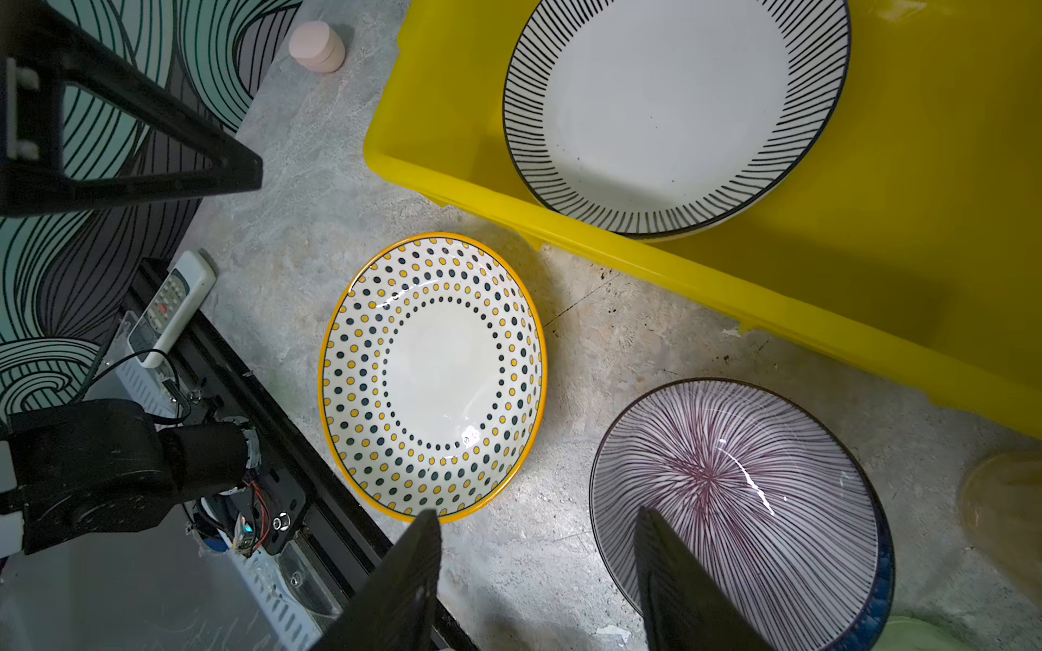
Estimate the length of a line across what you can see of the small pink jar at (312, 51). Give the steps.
Actual span ≈ 5.1 cm
Edge pixels: (298, 63), (336, 32)
Span in the image = sqrt((336 - 298)^2 + (63 - 32)^2) = 49 px
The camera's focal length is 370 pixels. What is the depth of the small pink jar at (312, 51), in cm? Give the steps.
Depth = focal length * actual span / span in the image = 370 * 5.1 / 49 = 38.5 cm
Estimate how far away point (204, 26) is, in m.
0.419
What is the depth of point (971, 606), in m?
0.192
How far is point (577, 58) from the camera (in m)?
0.273
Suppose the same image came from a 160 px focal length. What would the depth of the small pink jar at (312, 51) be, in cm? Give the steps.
Depth = focal length * actual span / span in the image = 160 * 5.1 / 49 = 16.7 cm
